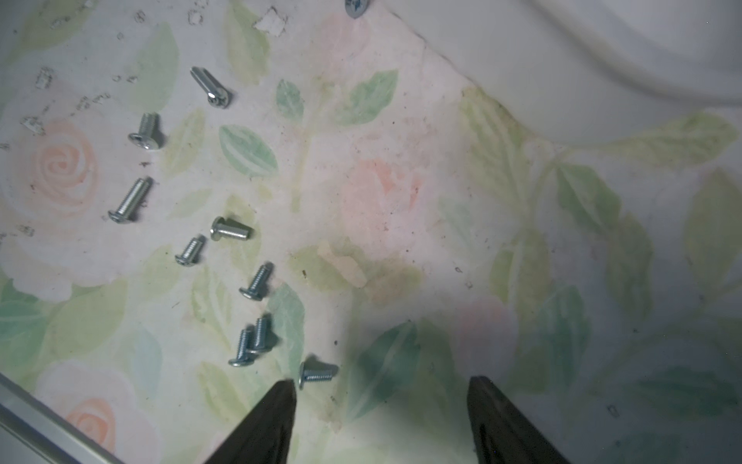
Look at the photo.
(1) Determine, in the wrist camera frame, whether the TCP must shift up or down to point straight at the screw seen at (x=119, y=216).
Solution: up
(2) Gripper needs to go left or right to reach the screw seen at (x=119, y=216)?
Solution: left
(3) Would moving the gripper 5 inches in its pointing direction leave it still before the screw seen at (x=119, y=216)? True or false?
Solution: false
